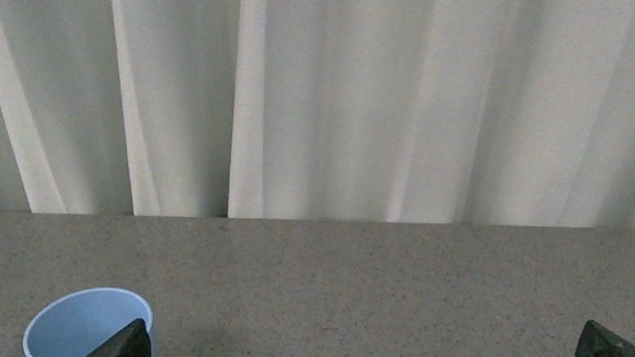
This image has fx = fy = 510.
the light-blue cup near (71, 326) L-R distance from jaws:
Left: 0.18 meters.
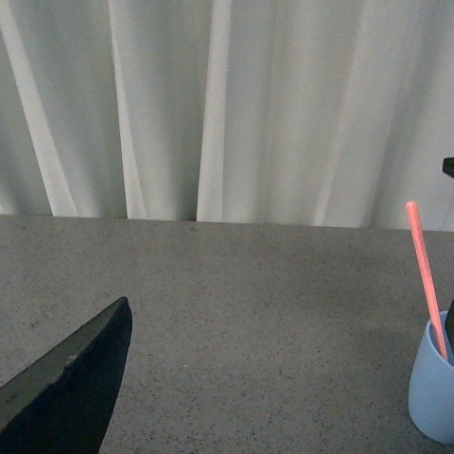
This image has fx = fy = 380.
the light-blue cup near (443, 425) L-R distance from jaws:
Right: 0.16 meters.
